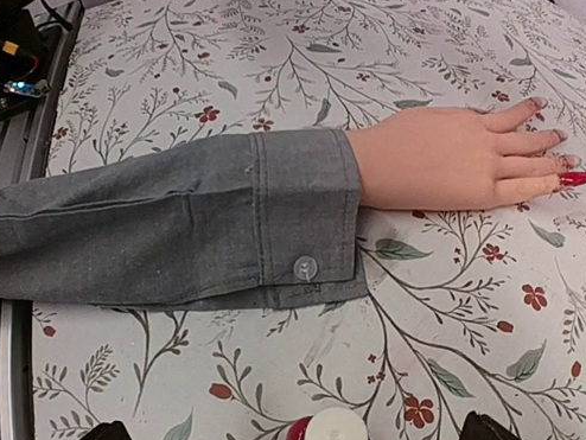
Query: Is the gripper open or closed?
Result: It looks open, with dark tips apart at the bottom edge.
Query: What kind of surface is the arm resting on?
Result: A white cloth with a floral print.
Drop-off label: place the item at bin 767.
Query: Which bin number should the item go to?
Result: Bin 767.
Query: Looking at this photo, what's the depth of the nails @ (573, 179)? Answer in a sentence.
Result: That's 0.198m.
Query: In terms of distance from the camera, does the spot at pixel (584, 406) exceed the spot at pixel (2, 305)?
Result: no
Query: What's the depth of the spot at pixel (6, 195) in this frame? Tell me briefly.
Result: Estimated at 0.184m.
Query: Does the camera see the spot at pixel (274, 170) from a shorter distance than the spot at pixel (507, 203)?
Result: yes
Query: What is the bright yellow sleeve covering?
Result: The sleeve is grey, and it covers a mannequin-like arm.
